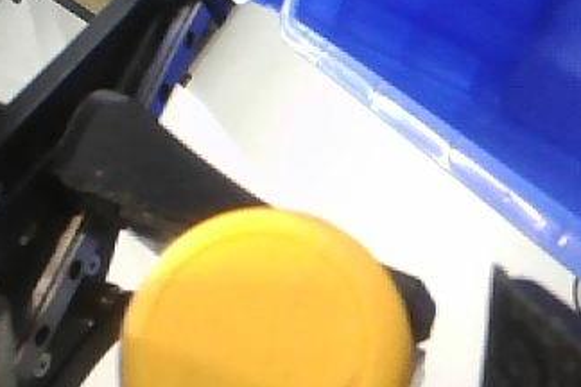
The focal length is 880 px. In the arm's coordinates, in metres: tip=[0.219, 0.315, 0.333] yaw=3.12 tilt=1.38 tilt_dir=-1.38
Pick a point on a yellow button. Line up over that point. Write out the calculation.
Yellow button: pixel (266, 337)
Where the gripper would land: (254, 354)
Error right in the image ≈ 0.006 m
Error up in the image ≈ -0.003 m
Image right, in the arm's axes = (cos(yaw), sin(yaw)) = (cos(3.12), sin(3.12)) = (-1.000, 0.022)
Image up, in the arm's axes = (-sin(yaw), cos(yaw)) = (-0.022, -1.000)
Move = error right × image right + error up × image up = 0.006 × (-1.000, 0.022) + (-0.003) × (-0.022, -1.000) = (-0.006, 0.003) m
Target = tip + move = (0.219, 0.315) + (-0.006, 0.003) = (0.213, 0.318) m
Distance to move = √((-0.006)² + 0.003²) = 0.007 m
Lined up before moving (within 0.02 m)? 0.007 < 0.02, so yes
